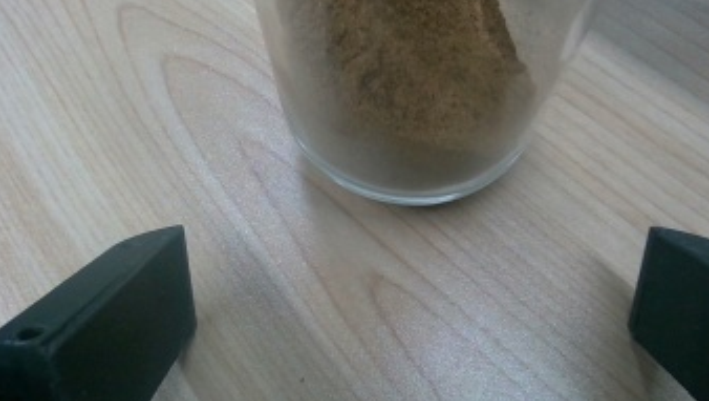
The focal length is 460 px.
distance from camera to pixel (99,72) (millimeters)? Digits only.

148

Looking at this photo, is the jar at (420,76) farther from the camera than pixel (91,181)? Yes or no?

no

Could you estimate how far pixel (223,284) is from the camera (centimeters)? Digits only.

11.2

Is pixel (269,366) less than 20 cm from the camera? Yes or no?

yes

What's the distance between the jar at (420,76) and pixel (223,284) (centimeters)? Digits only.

6.8

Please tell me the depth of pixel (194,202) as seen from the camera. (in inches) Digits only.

4.8

